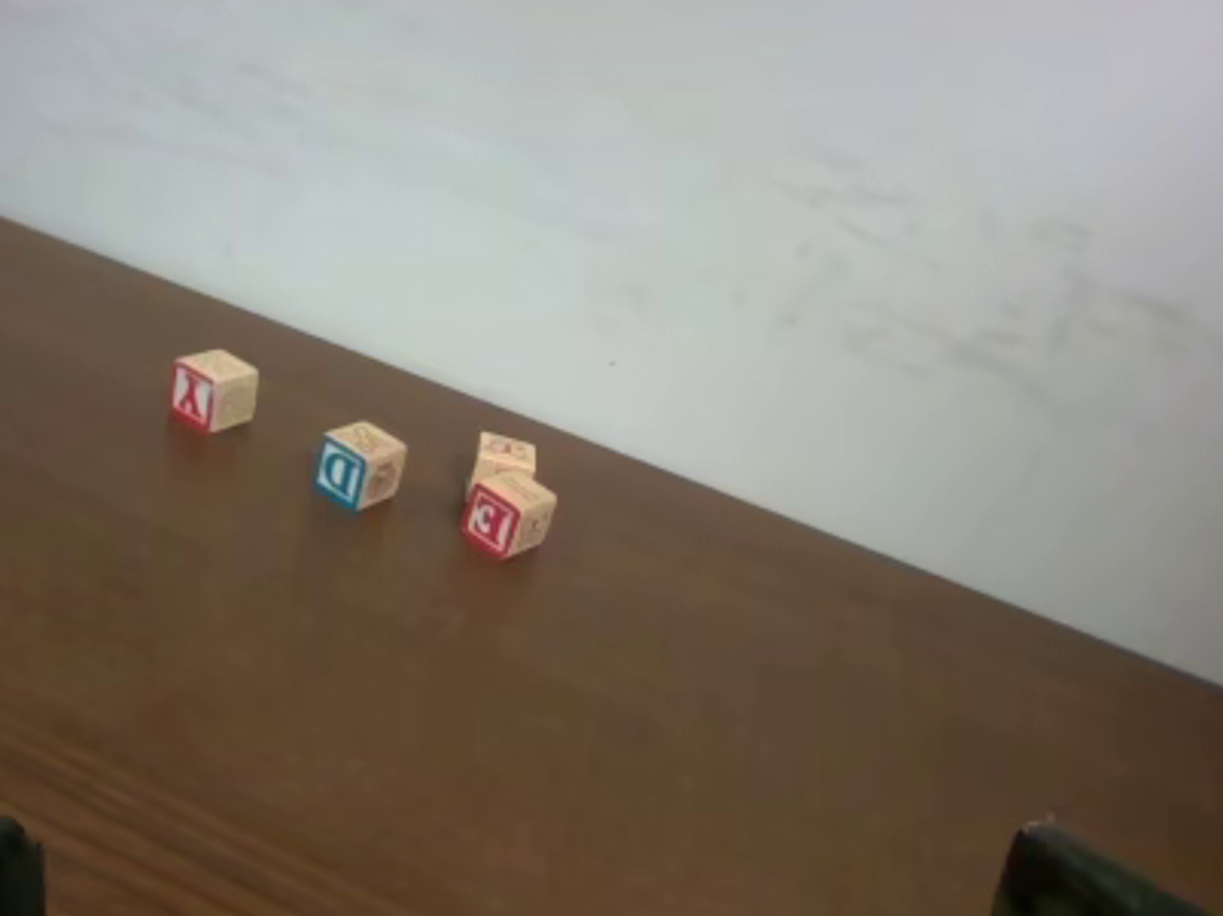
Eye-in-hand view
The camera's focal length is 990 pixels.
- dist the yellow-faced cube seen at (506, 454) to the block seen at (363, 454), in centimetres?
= 8.0
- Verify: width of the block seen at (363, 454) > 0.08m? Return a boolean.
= False
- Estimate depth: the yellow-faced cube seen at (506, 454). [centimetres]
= 51.2
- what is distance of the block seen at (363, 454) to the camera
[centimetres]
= 46.8
